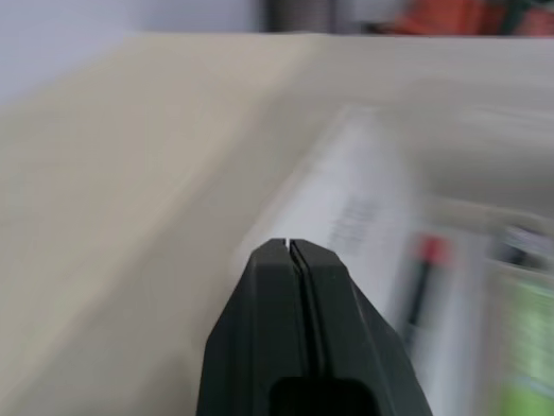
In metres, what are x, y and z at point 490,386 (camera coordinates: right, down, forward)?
(0.085, 0.071, 0.165)

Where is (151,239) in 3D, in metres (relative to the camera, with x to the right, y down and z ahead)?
(-0.084, 0.021, 0.277)

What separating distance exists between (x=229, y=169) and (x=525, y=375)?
0.244 meters

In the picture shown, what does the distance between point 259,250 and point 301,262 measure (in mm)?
12

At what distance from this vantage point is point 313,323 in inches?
2.54

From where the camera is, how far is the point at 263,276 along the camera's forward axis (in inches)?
2.87

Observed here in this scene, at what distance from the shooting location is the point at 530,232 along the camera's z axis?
9.15 inches

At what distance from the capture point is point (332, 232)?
0.171 m

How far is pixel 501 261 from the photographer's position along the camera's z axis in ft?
0.710

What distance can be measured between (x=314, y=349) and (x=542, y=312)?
17.6cm

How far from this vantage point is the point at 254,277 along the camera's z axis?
2.90 inches

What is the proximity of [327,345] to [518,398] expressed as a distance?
14.3 centimetres

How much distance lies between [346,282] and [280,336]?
0.016m

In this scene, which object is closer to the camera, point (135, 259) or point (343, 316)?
point (343, 316)

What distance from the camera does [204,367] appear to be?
0.206 feet

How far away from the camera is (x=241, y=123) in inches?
16.41

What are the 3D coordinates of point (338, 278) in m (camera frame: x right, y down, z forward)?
(0.010, 0.012, 0.072)

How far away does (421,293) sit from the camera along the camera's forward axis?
0.208 meters
